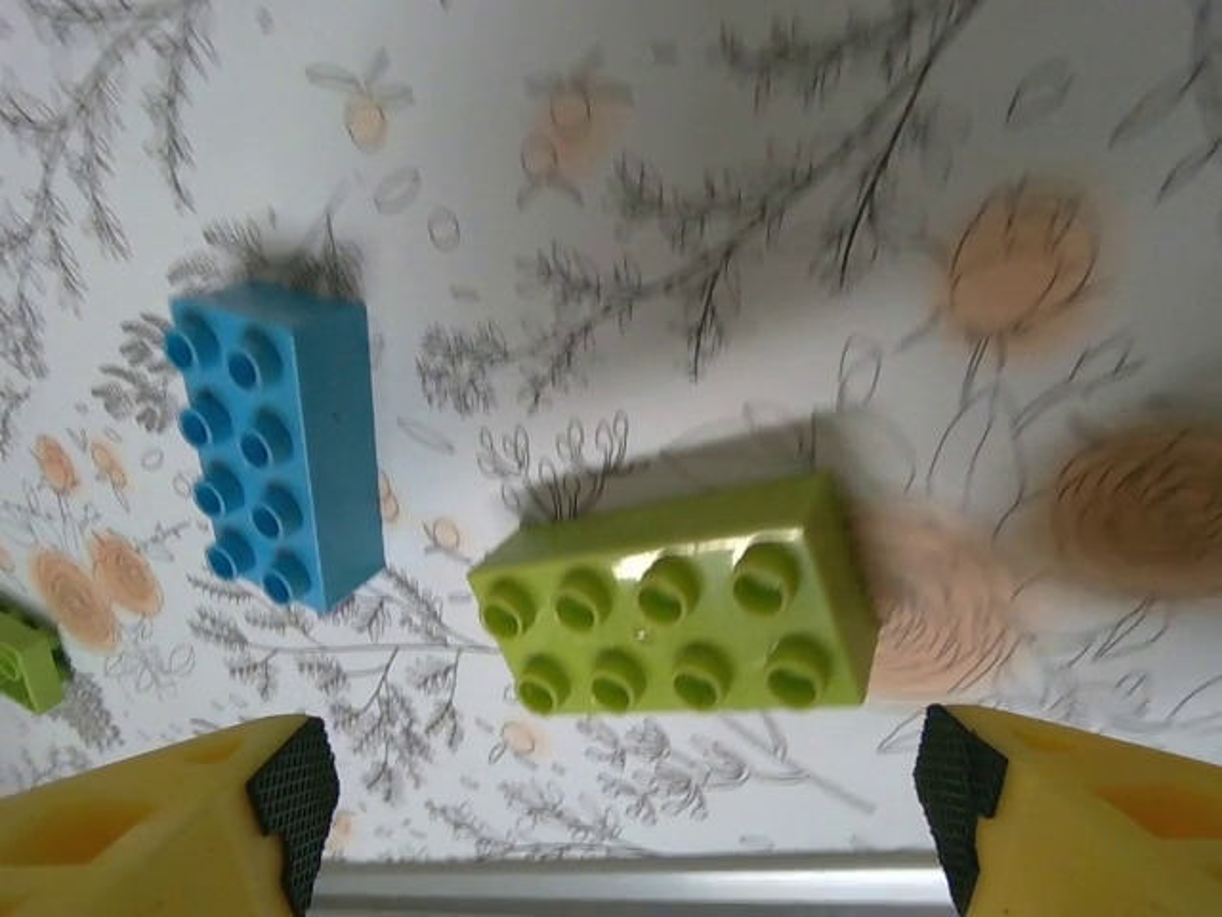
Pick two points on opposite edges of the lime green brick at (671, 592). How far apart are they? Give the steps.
Actual span ≈ 3.4 cm
Edge pixels: (657, 504), (691, 709)
Span in the image = sqrt((691 - 657)^2 + (709 - 504)^2) = 208 px
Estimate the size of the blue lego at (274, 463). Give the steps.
Actual span ≈ 6.5 cm
Edge pixels: (262, 284), (285, 602)
Span in the image = sqrt((285 - 262)^2 + (602 - 284)^2) = 319 px
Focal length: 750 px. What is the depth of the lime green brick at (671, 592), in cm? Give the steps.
Depth = focal length * actual span / span in the image = 750 * 3.4 / 208 = 12.3 cm
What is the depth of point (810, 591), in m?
0.106
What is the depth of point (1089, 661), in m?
0.112
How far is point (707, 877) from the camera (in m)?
0.167
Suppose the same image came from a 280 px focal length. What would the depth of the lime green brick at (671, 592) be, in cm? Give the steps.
Depth = focal length * actual span / span in the image = 280 * 3.4 / 208 = 4.6 cm
